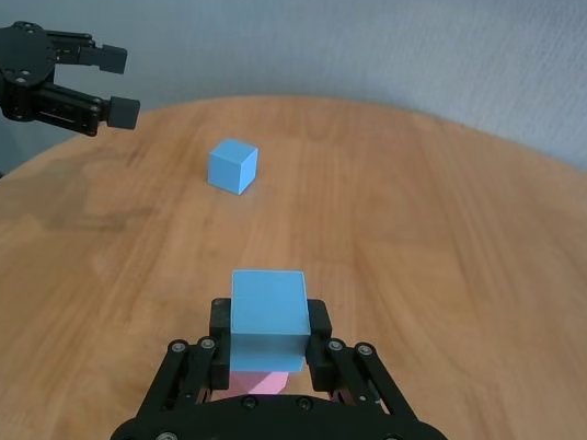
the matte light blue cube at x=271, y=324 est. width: 28 mm
